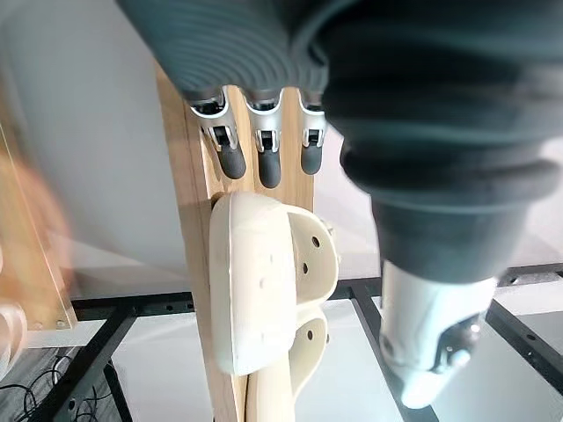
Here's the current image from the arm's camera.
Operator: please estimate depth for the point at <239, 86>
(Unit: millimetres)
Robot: 73
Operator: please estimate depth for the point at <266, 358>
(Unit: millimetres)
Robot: 98
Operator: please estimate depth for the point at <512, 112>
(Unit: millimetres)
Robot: 44
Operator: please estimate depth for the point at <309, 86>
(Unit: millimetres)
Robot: 69
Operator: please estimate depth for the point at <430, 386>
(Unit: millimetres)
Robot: 82
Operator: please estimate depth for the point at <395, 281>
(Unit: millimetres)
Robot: 70
